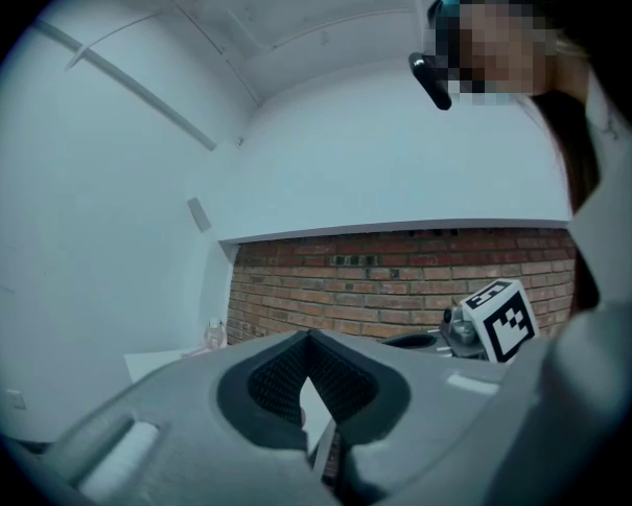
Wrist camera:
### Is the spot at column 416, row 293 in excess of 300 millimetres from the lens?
Yep.

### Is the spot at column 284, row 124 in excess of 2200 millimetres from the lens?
Nope.

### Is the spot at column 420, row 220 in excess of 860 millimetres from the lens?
Nope.

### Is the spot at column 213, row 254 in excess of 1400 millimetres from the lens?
Nope.

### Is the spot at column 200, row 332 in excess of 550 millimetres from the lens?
Yep.

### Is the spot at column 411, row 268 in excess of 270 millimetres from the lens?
Yep.

